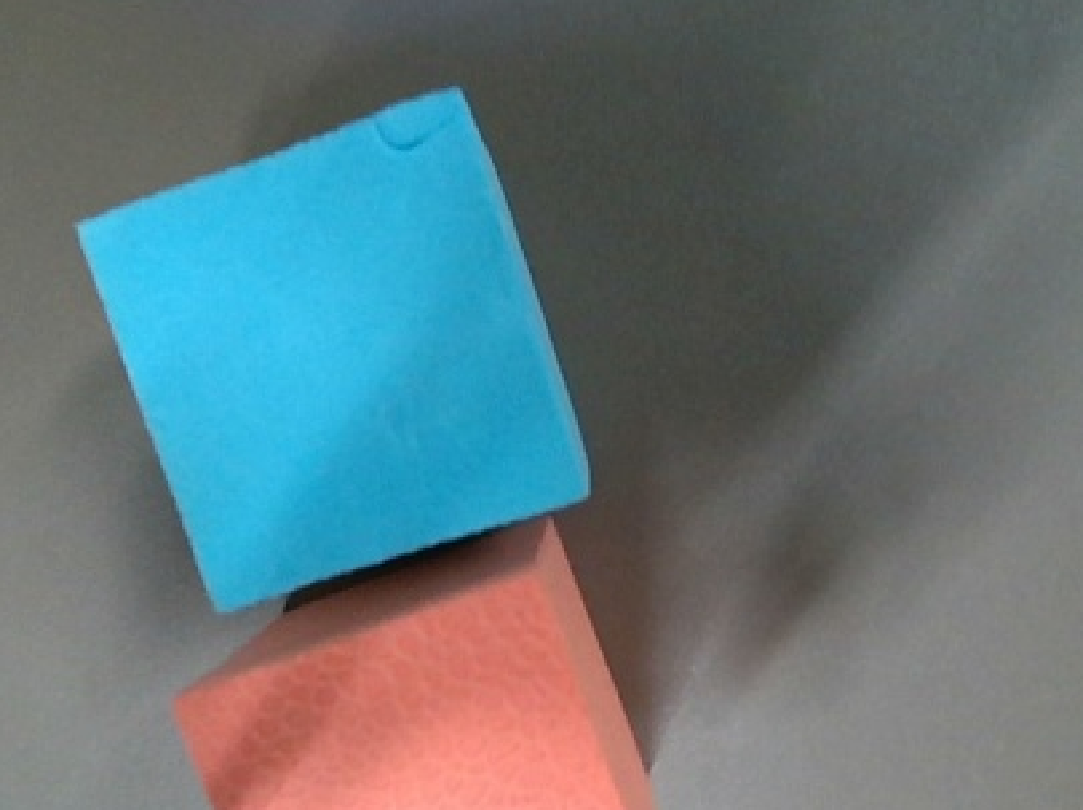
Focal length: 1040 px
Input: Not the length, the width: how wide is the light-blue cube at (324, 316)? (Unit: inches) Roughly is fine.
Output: Around 2 in across.
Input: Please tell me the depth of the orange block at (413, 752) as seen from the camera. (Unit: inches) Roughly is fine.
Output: Close to 6 in.
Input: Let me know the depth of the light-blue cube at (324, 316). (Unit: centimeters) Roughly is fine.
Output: The camera is 15 cm from the light-blue cube at (324, 316).
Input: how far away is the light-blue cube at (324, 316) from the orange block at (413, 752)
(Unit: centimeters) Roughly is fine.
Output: It comes to 6 cm.
